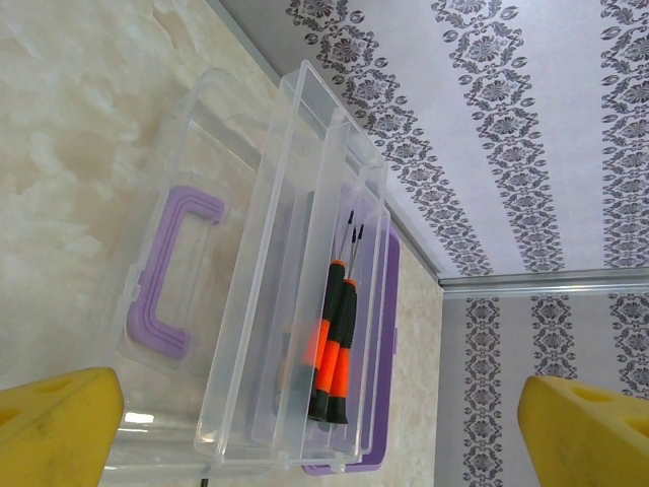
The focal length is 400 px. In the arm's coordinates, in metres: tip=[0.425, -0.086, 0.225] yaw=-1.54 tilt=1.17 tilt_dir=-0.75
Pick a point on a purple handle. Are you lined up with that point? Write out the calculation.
Purple handle: pixel (147, 330)
Where the gripper would land if it went straight down: left of the image
Error right in the image: about 0.093 m
Error up in the image: about 0.023 m
Image right, in the arm's axes = (cos(yaw), sin(yaw)) = (cos(-1.54), sin(-1.54)) = (0.031, -1.000)
Image up, in the arm's axes = (-sin(yaw), cos(yaw)) = (1.000, 0.031)
Move = error right * image right + error up * image up = 0.093 * (0.031, -1.000) + 0.023 * (1.000, 0.031) = (0.026, -0.092) m
Target = tip + move = (0.425, -0.086) + (0.026, -0.092) = (0.451, -0.178) m
Length of the move = sqrt(0.026^2 + (-0.092)^2) = 0.096 m
Lined up (within 0.02 m)? 0.096 >= 0.02, so no
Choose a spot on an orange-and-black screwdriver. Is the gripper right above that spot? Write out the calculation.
Orange-and-black screwdriver: pixel (337, 406)
Where the gripper would land if it went straight down: left of the image
Error right in the image: about 0.157 m
Error up in the image: about -0.025 m
Image right, in the arm's axes = (cos(yaw), sin(yaw)) = (cos(-1.54), sin(-1.54)) = (0.031, -1.000)
Image up, in the arm's axes = (-sin(yaw), cos(yaw)) = (1.000, 0.031)
Move = error right * image right + error up * image up = 0.157 * (0.031, -1.000) + (-0.025) * (1.000, 0.031) = (-0.020, -0.158) m
Target = tip + move = (0.425, -0.086) + (-0.020, -0.158) = (0.405, -0.244) m
Length of the move = sqrt((-0.020)^2 + (-0.158)^2) = 0.159 m
Lined up (within 0.02 m)? 0.159 >= 0.02, so no
